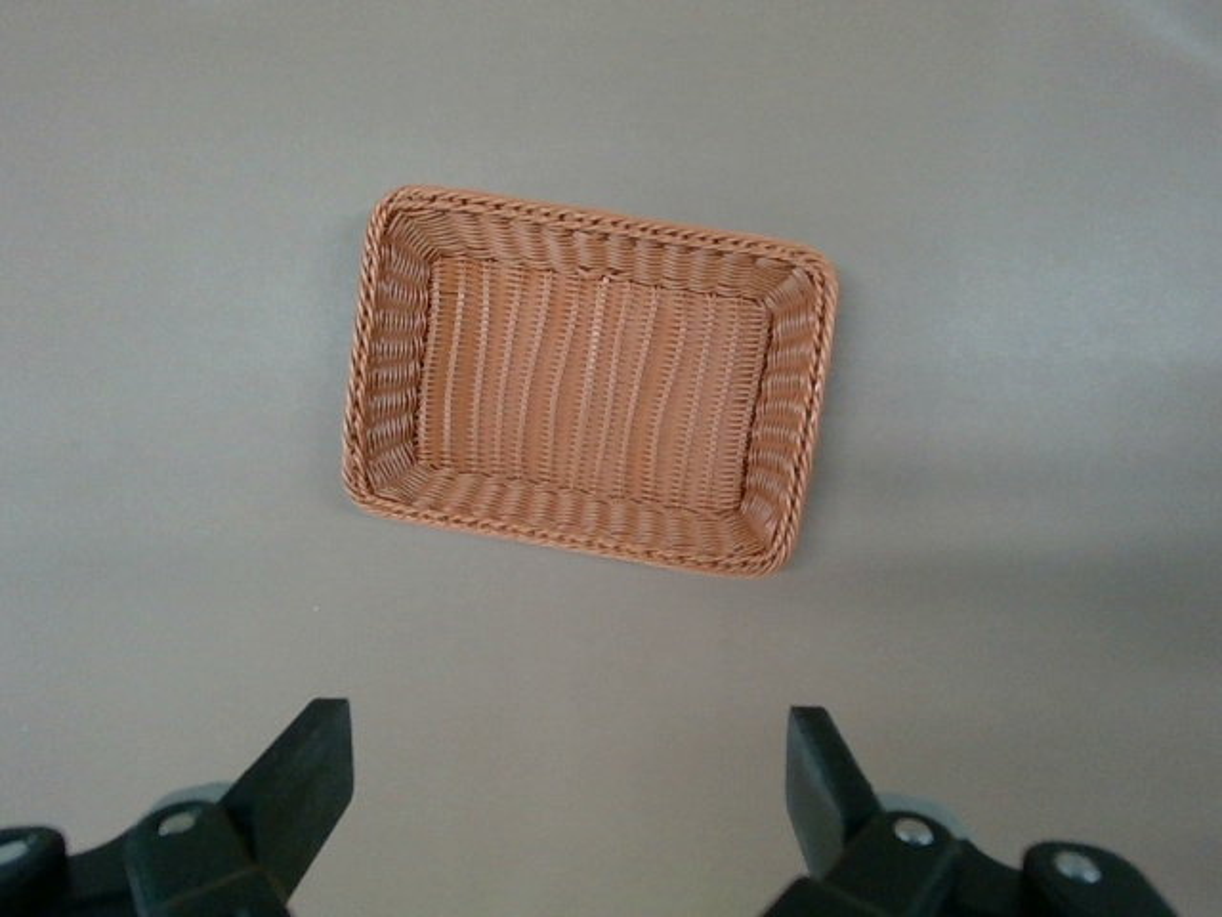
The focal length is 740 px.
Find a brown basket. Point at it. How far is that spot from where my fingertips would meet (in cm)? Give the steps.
Where the fingertips would meet: pixel (570, 746), depth ≈ 16.4 cm
Brown basket: pixel (587, 381), depth ≈ 59.9 cm
Ahead = object depth − fingertip depth = 59.9 − 16.4 = 43.5 cm
Right of the fingertips ≈ -1.4 cm
Down from the fingertips ≈ -13.1 cm
Total distance = √(ahead² + right² + down²) = √(43.5² + (-1.4)² + (-13.1)²) = 45.5 cm
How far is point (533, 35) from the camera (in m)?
0.573
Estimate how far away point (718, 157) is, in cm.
57.6
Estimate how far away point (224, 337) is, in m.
0.609
